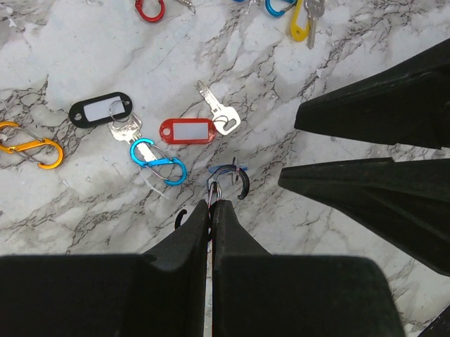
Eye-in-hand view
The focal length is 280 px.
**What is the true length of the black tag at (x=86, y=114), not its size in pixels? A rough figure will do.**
0.05 meters

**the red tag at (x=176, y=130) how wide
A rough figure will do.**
0.02 meters

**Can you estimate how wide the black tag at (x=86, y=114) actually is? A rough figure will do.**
0.02 meters

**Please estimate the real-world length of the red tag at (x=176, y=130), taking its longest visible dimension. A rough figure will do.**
0.05 meters

